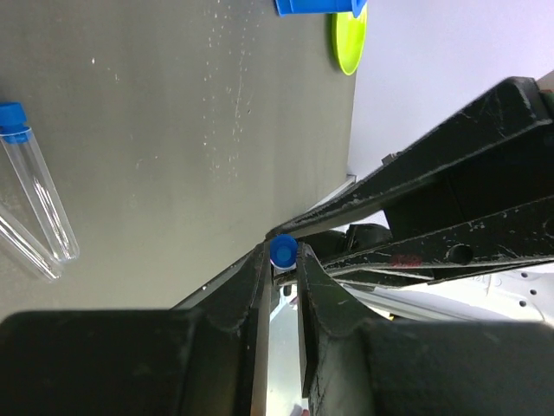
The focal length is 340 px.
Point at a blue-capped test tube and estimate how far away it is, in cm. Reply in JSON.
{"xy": [20, 143], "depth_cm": 16.1}
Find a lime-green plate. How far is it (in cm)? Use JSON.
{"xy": [349, 28], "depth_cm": 53.5}
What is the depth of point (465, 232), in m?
0.13
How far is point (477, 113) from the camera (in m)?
0.13
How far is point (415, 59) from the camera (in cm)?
65.0
